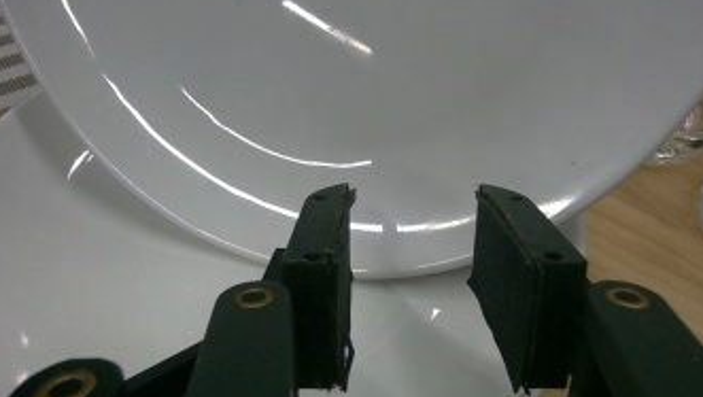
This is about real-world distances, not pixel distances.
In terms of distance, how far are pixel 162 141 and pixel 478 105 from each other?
4.35 inches

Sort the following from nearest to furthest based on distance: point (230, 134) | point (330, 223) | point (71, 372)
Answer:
1. point (71, 372)
2. point (330, 223)
3. point (230, 134)

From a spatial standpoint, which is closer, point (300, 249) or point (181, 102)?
point (300, 249)

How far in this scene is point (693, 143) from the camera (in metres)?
0.186

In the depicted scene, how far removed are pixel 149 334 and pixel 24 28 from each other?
0.362ft

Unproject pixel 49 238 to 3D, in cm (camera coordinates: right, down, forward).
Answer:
(-9.7, 1.3, 15.3)

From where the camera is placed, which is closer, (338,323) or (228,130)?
(338,323)

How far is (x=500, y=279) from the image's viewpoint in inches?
3.11

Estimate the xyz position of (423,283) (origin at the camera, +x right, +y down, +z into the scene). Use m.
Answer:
(0.022, 0.025, 0.137)

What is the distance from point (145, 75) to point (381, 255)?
4.31 inches

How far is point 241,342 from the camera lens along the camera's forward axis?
2.29 inches

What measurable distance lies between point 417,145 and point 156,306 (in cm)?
9.3

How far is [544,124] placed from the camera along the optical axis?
11.8 centimetres

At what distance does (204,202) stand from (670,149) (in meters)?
0.189

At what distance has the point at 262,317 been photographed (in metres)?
0.062

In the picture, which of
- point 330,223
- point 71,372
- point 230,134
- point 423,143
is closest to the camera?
point 71,372

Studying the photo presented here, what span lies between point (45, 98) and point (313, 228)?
15.4 centimetres

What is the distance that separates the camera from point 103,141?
6.42 inches

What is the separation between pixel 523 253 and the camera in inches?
2.76

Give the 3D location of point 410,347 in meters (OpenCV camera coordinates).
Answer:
(0.017, 0.043, 0.132)

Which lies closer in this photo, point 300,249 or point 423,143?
point 300,249

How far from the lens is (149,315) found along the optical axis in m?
0.139

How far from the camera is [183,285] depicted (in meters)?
0.146
